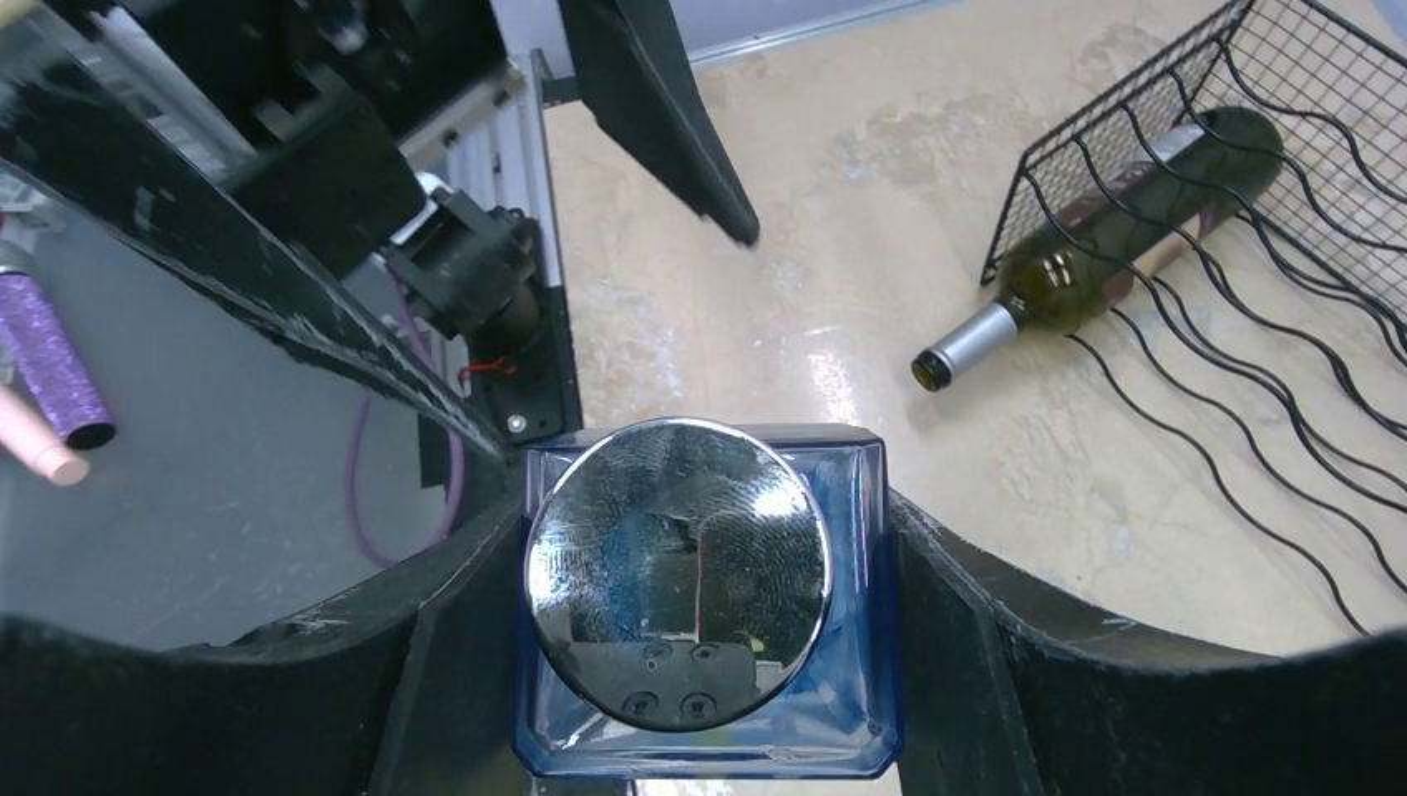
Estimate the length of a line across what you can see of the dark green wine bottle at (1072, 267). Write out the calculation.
Physical size ≈ 29.6 cm
Edge pixels: (920, 381), (1270, 121)
Apparent size = √((1270 − 920)² + (381 − 121)²) = 436 px
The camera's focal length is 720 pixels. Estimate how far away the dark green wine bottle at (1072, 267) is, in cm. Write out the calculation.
Depth = focal length × physical size / apparent size = 720 × 29.6 / 436 = 48.9 cm
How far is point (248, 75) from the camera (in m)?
0.163
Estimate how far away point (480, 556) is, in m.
0.107
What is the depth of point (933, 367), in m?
0.471
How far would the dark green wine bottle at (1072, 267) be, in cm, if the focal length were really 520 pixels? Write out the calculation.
Depth = focal length × physical size / apparent size = 520 × 29.6 / 436 = 35.3 cm
